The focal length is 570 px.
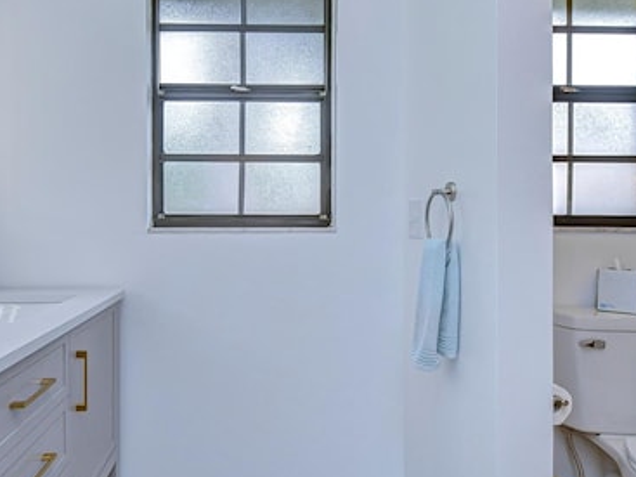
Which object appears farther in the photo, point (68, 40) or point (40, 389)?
point (68, 40)

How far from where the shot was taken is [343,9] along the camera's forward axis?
6.64 feet

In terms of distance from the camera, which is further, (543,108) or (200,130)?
(200,130)

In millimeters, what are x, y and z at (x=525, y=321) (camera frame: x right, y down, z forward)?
(466, 187, 1348)

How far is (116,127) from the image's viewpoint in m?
1.95

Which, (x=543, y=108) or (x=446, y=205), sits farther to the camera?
(x=446, y=205)

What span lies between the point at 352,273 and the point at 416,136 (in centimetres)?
52

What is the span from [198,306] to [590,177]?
1478 millimetres

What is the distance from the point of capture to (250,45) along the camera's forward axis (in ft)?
6.90

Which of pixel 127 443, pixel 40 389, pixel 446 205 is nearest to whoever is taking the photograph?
pixel 40 389

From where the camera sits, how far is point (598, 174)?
7.05 ft

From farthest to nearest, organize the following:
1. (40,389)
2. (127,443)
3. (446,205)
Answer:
(127,443) → (446,205) → (40,389)

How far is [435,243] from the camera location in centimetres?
157

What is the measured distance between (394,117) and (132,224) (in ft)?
3.28

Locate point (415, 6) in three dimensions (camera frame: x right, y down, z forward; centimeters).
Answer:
(32, -78, 192)

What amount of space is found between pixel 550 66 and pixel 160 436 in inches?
65.8

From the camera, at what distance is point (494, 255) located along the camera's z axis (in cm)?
136

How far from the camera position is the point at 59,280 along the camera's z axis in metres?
1.94

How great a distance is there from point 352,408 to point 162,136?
1204 mm

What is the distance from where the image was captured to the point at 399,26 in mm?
2042

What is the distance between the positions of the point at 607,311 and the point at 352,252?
33.5 inches

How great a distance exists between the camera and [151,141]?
205 cm

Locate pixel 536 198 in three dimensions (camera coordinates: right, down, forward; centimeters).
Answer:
(49, -9, 135)
